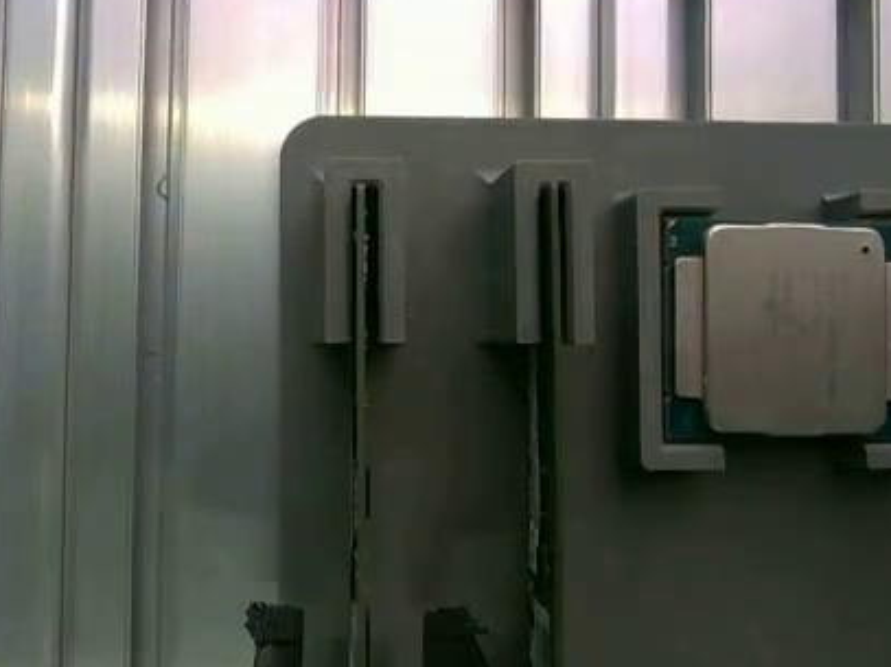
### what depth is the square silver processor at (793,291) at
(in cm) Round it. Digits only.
17

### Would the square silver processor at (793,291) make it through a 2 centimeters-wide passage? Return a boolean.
False

